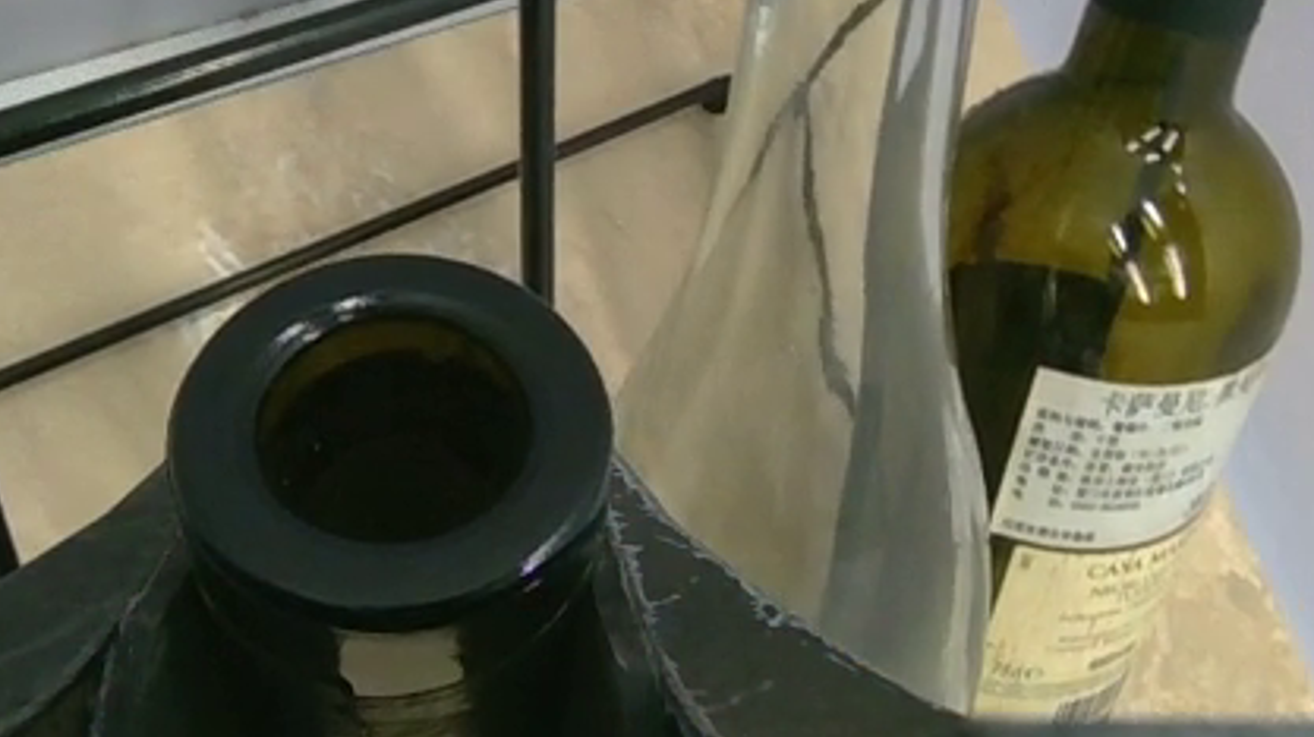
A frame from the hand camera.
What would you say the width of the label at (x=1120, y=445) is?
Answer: 4.3 cm
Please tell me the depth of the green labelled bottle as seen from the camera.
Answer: 25.0 cm
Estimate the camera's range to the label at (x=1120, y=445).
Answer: 25.8 cm
